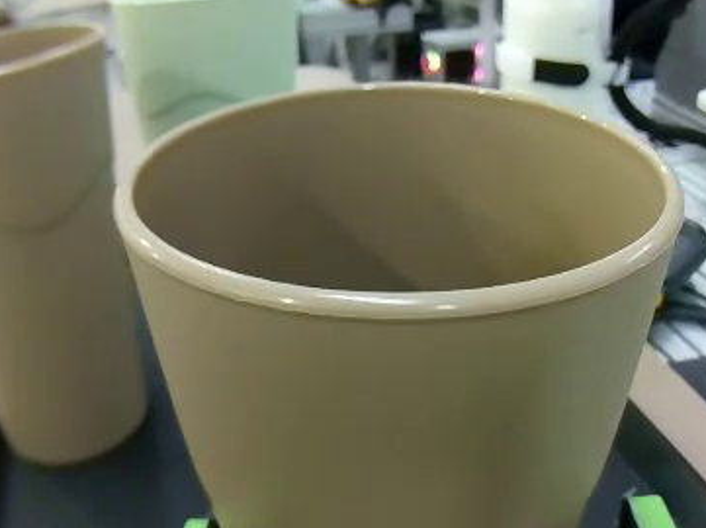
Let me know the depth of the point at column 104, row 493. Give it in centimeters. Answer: 25.2 centimeters
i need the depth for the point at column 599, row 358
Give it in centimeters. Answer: 7.8 centimeters
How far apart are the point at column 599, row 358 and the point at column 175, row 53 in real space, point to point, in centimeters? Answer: 24.9 centimeters
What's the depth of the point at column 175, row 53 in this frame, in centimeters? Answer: 28.3 centimeters
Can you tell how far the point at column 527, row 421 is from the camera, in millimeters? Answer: 78 millimeters
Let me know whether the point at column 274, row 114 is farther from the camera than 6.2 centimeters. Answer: yes
